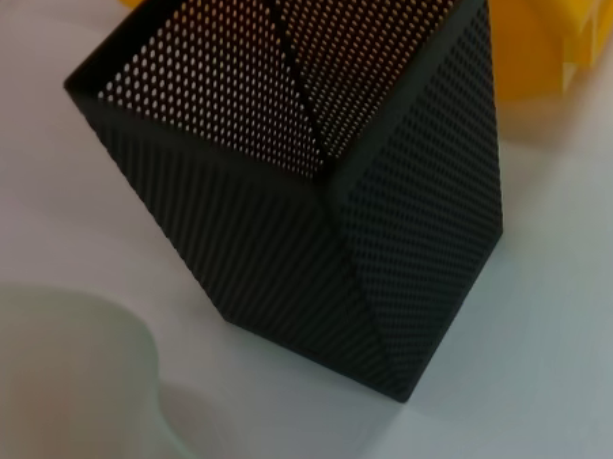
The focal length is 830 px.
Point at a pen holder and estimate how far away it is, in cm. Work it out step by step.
Position in the image: (291, 106)
Edges: (116, 30), (501, 209)
Size in pixels = sqrt((501 - 116)**2 + (209 - 30)**2) = 425 px
Actual size ~ 12.3 cm
Depth = focal length * actual size / size in pixels = 830 * 12.3 / 425 = 24.0 cm
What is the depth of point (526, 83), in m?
0.28
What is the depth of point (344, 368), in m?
0.25
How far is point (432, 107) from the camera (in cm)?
18.7
